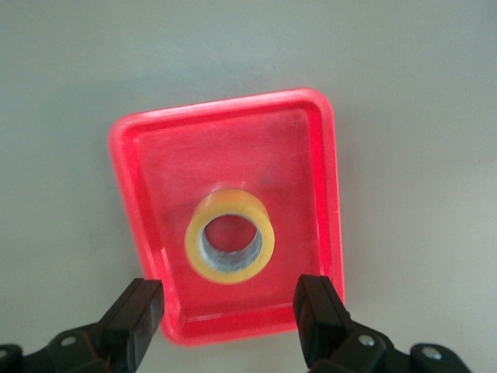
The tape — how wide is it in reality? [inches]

4.3 inches

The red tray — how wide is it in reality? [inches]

10.4 inches

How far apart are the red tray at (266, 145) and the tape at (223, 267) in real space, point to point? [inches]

6.6 inches

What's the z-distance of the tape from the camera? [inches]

15.4 inches

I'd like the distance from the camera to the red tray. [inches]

15.1 inches

